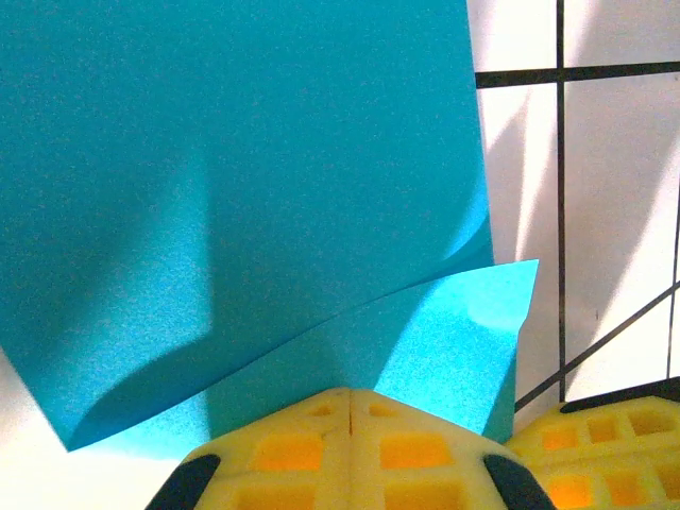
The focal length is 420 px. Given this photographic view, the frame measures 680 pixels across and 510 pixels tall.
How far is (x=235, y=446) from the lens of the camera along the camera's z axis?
0.067 meters

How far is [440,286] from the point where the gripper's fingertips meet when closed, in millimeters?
38

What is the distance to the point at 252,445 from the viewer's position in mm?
68

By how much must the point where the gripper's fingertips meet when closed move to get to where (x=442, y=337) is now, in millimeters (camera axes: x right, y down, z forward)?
(25, -14, 14)

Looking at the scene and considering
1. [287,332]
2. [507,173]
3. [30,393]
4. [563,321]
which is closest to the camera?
[30,393]

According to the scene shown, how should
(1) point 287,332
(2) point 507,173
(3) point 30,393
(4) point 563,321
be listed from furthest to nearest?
1. (4) point 563,321
2. (2) point 507,173
3. (1) point 287,332
4. (3) point 30,393

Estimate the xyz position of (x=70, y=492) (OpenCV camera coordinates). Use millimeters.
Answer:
(-42, 37, 66)

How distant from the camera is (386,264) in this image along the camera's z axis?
0.093 metres

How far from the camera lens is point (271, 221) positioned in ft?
0.251

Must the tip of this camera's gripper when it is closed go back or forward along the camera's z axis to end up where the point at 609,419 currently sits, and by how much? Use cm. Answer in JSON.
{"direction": "forward", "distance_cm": 2.9}

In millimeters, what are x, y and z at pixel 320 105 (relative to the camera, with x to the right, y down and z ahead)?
(-3, -28, 78)

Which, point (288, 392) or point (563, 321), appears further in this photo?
point (563, 321)

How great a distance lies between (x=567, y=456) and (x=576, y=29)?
0.125 meters

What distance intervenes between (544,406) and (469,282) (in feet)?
0.229

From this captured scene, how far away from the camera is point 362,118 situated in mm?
84

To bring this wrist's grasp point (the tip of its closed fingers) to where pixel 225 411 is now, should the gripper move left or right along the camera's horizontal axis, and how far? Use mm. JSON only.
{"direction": "left", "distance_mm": 22}

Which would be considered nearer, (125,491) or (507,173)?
(125,491)

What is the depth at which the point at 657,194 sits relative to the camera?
6.90 inches

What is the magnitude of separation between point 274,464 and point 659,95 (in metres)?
0.192

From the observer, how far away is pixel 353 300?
90 millimetres

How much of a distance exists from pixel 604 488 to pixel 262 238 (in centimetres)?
10.4

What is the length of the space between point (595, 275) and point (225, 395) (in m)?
0.141

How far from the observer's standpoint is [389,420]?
0.248 feet

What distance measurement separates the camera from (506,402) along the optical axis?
12.9 cm

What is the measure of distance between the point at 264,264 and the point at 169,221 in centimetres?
1.8

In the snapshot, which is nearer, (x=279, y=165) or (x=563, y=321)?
(x=279, y=165)

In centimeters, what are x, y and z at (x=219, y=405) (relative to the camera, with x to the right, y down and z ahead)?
(-2.1, 2.7, 7.6)
